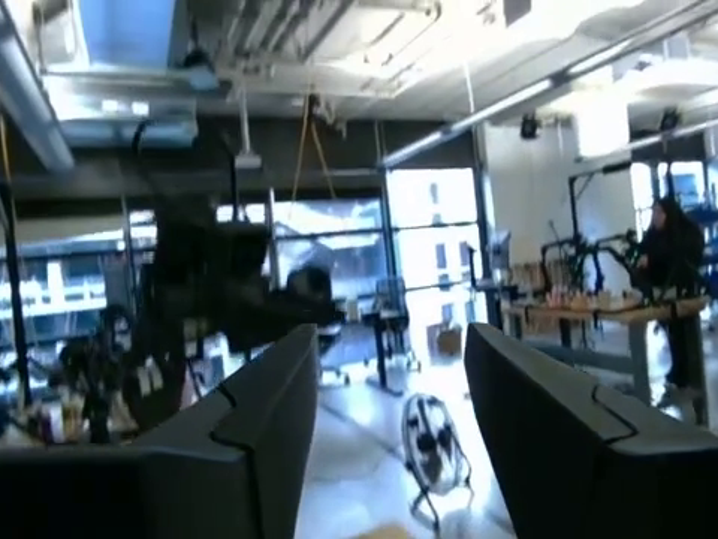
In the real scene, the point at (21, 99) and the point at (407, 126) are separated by 11.8 ft, point to point.
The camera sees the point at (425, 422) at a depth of 8.9 ft.
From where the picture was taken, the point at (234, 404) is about 0.2 ft away.
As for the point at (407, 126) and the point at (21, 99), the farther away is the point at (407, 126).
